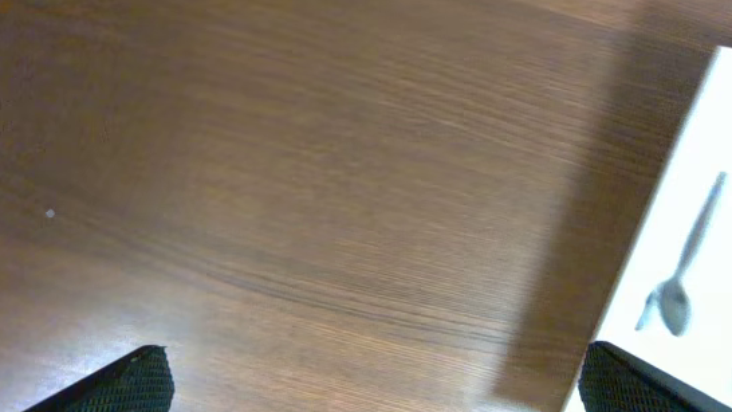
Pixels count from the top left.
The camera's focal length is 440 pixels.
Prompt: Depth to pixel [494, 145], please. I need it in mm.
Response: 331

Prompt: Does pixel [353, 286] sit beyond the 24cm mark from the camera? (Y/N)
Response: Y

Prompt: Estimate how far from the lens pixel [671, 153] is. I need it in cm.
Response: 32.6

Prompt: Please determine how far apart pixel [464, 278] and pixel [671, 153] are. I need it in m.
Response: 0.186

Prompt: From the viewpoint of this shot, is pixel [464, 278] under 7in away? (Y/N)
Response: N

